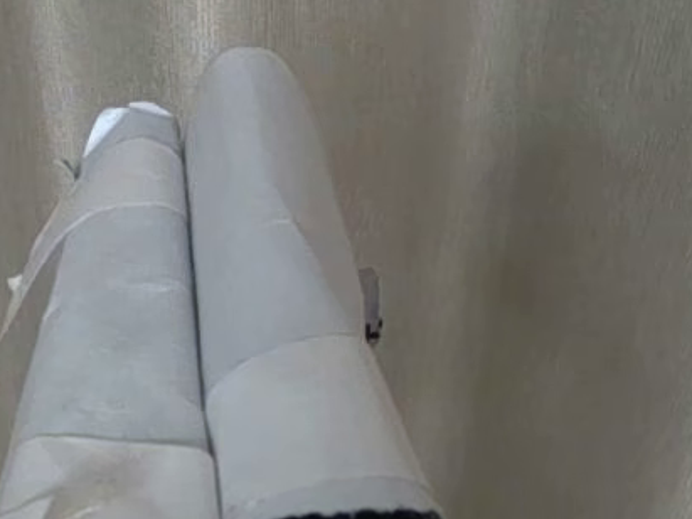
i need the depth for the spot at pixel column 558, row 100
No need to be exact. 11 inches
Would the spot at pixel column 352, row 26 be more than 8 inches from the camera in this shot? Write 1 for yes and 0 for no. 1
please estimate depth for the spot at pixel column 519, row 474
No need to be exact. 14 inches
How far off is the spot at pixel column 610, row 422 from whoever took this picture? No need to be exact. 13 inches
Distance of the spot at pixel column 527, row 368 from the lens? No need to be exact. 13 inches
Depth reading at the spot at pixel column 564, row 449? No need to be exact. 14 inches
